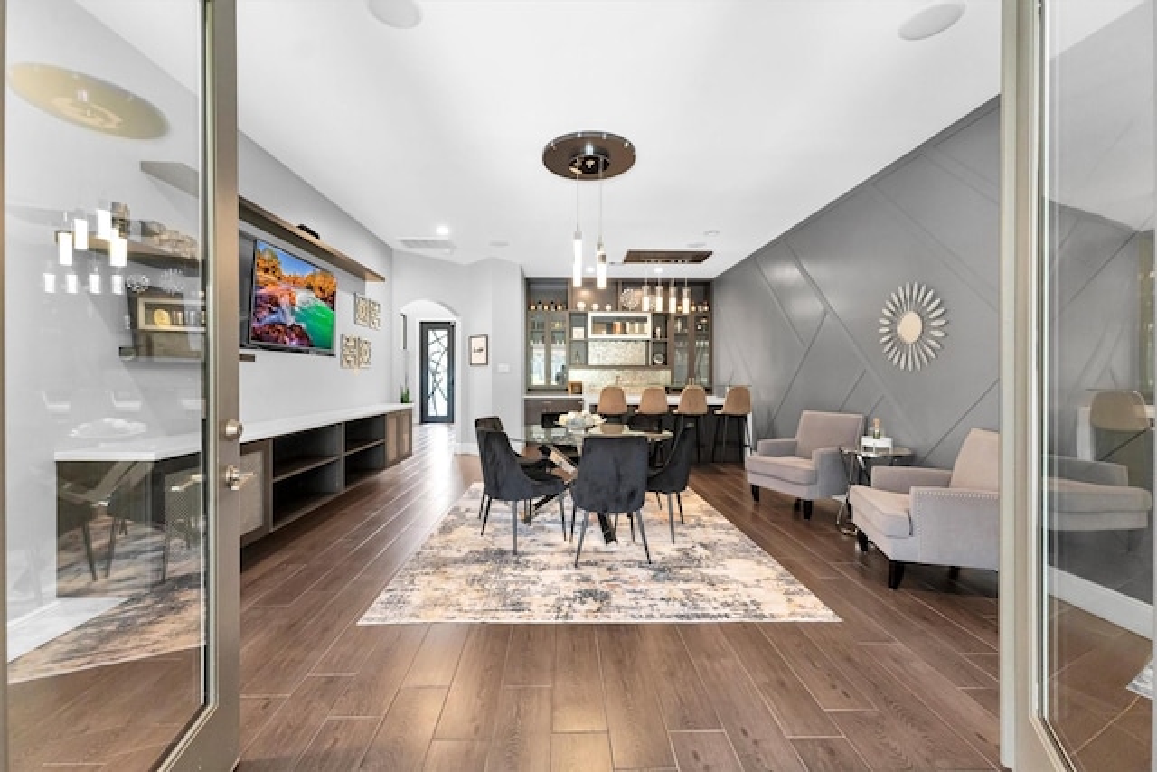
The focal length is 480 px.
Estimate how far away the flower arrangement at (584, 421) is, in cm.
406.1
